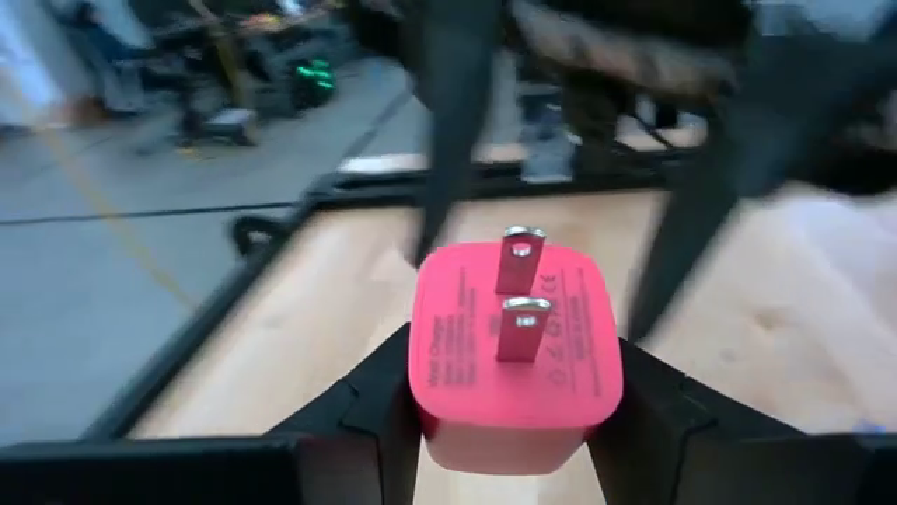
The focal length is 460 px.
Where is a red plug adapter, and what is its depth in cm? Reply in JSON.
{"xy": [515, 365], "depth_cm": 7.2}
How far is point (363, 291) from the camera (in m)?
0.439
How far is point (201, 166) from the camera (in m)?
3.603
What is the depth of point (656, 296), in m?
0.098
